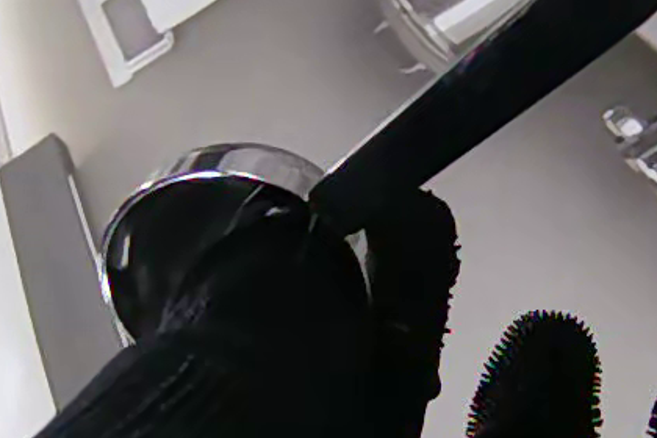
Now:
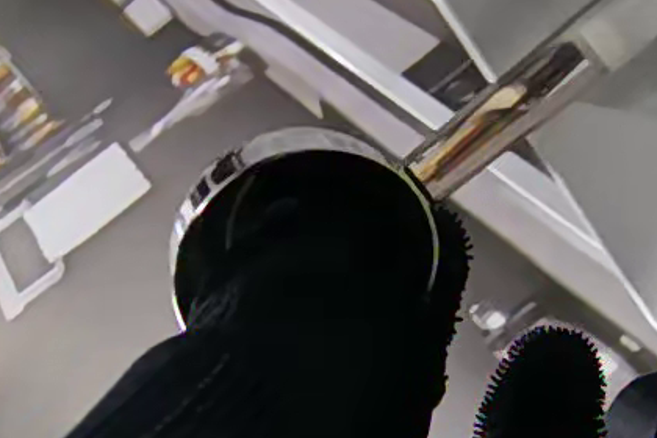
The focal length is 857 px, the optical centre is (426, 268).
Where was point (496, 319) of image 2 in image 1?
[632, 126]
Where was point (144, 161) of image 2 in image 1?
out of view
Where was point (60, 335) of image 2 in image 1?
[168, 106]
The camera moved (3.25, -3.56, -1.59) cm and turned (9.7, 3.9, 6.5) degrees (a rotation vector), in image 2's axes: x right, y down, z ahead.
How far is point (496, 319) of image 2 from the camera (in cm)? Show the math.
Match in image 1: (632, 126)
Lens distortion: small
Corrected for the turn = (632, 126) rotated by (-9.7, -3.9, -6.5) degrees = (560, 255)
Parallax in x = 560 − 496 = 64 px
Pixels from centre = 560 − 426 = 134 px
Depth = (focal length × move right − pixels from centre × move ahead) ÷ parallax = (857 × 3.25 − 134 × (-1.59)) ÷ 64 = (2785.25 − (-213.06)) ÷ 64 = 2998.31 ÷ 64 = 46.8 cm
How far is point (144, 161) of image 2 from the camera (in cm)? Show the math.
Match in image 1: out of view, so can't triangulate
Depth by eye ≈ 69.5 cm
